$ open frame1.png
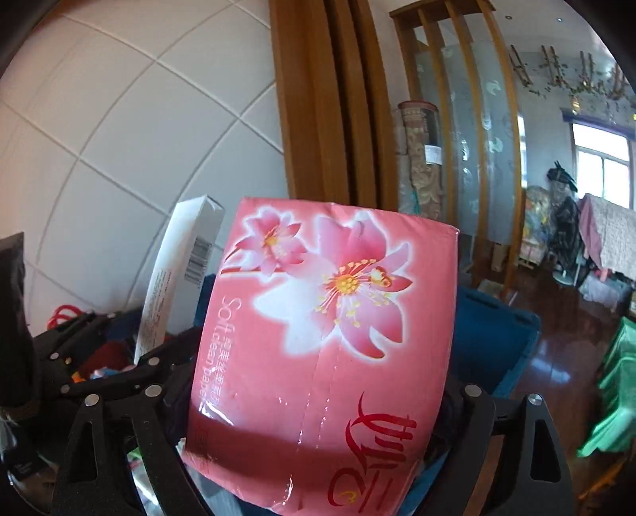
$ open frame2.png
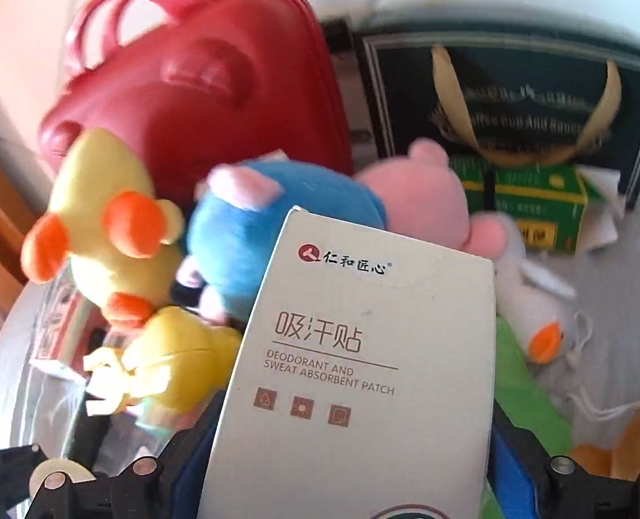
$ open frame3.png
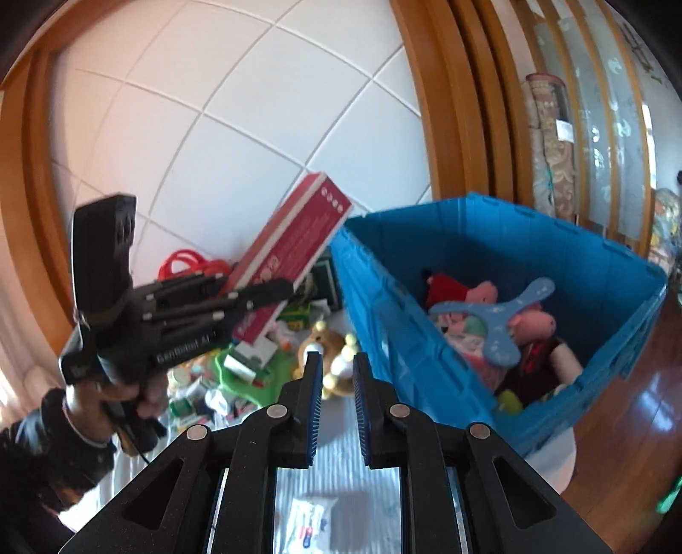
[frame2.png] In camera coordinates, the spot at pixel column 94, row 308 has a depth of 0.341 m.
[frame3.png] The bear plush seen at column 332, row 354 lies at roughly 0.506 m from the camera.
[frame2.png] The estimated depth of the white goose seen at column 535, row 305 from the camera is 0.182 m.
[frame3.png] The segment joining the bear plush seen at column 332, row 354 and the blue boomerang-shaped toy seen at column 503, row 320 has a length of 0.322 m.
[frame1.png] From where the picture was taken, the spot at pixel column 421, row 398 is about 0.061 m away.
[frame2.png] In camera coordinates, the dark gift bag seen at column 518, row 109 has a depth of 0.229 m.
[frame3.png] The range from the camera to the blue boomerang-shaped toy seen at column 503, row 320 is 0.365 m.
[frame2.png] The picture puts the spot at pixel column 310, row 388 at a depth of 0.077 m.
